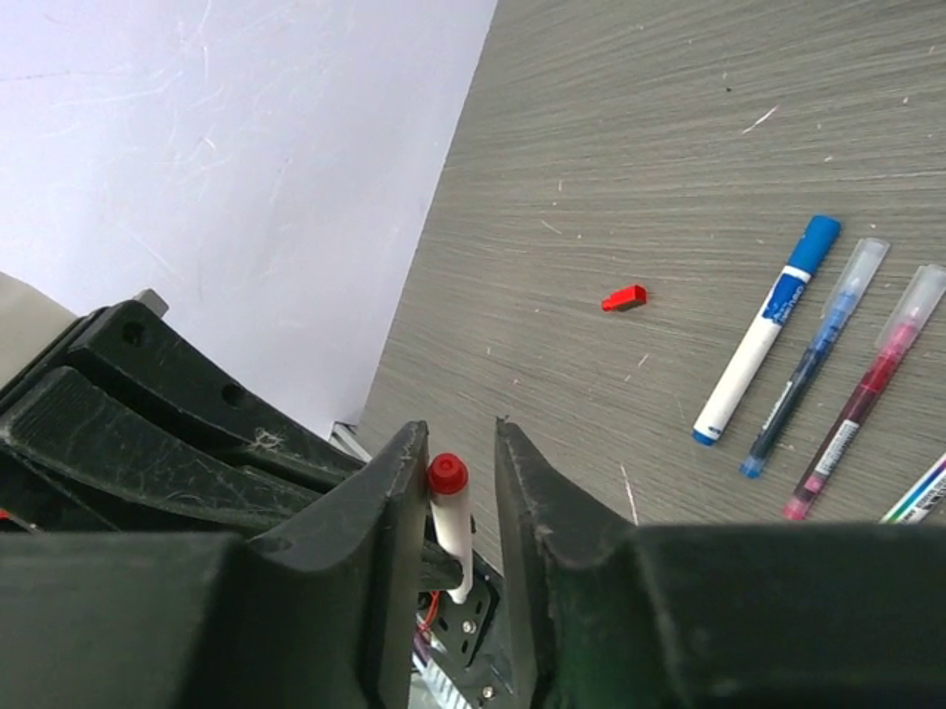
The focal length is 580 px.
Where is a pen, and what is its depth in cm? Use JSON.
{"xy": [868, 254], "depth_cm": 29.8}
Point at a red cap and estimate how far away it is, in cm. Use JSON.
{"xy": [448, 476], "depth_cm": 13.5}
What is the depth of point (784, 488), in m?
0.31
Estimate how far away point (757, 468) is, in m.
0.32
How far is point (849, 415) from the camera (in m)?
0.29
